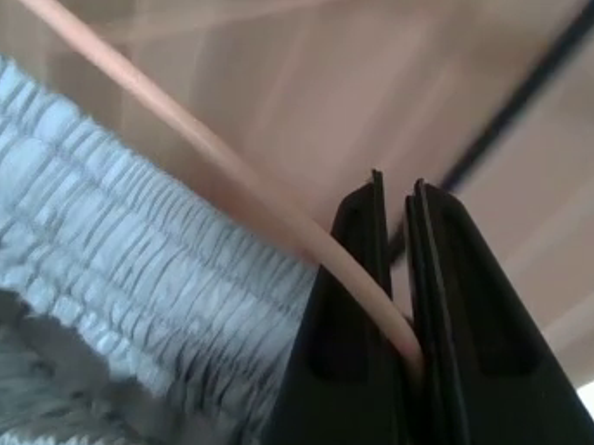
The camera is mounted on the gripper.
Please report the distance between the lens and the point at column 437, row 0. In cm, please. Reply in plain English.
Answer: The point at column 437, row 0 is at a depth of 56.4 cm.
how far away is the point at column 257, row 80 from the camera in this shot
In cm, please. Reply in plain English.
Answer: The image puts the point at column 257, row 80 at a depth of 68.7 cm.
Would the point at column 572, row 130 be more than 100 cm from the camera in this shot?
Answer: no
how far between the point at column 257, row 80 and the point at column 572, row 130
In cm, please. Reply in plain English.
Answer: The vector from the point at column 257, row 80 to the point at column 572, row 130 has a length of 40.9 cm.
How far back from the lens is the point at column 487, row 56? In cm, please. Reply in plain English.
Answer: The estimated depth of the point at column 487, row 56 from the camera is 62.0 cm.
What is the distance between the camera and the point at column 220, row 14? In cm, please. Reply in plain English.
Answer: The point at column 220, row 14 sits 61.9 cm from the camera.
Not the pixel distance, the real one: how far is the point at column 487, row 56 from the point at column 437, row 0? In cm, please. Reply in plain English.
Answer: As the crow flies, the point at column 487, row 56 to the point at column 437, row 0 is 9.9 cm.
